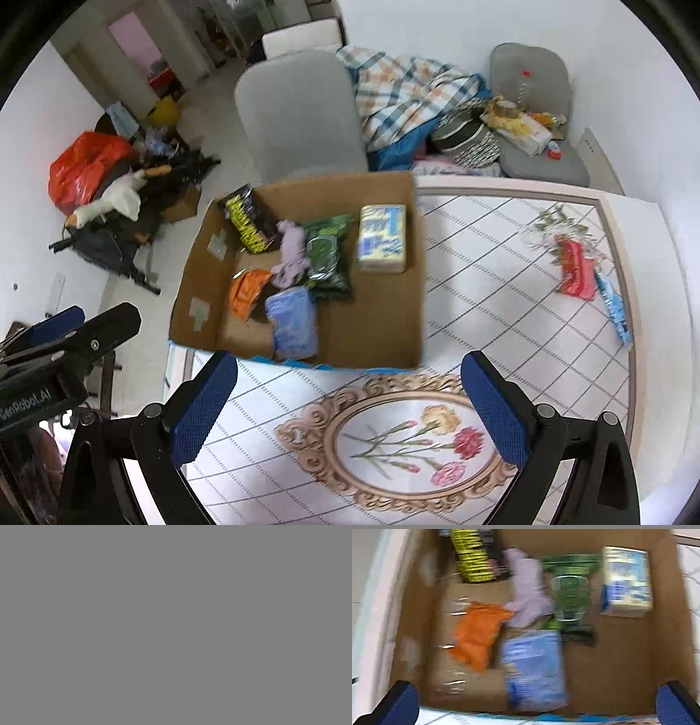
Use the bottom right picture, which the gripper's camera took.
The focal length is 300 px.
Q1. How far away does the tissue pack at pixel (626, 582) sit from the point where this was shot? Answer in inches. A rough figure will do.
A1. approximately 15 in

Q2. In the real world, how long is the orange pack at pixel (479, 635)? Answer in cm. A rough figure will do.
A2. approximately 9 cm

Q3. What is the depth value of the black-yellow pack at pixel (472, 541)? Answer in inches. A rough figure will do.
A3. approximately 15 in

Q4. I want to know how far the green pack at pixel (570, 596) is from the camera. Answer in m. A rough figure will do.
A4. approximately 0.38 m

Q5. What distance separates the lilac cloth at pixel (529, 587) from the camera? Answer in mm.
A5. approximately 397 mm

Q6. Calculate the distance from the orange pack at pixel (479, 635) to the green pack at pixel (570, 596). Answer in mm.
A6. approximately 126 mm

